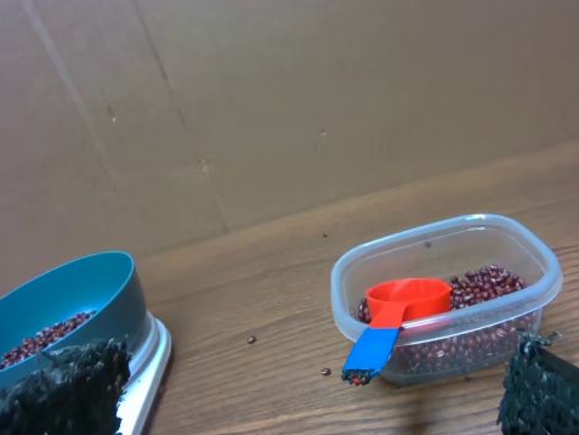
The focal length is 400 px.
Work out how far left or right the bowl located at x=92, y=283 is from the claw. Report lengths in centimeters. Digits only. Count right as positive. -25.0
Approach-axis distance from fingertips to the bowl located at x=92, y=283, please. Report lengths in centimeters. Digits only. 28.6
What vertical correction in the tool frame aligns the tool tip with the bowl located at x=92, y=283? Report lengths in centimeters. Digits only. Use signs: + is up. -17.3
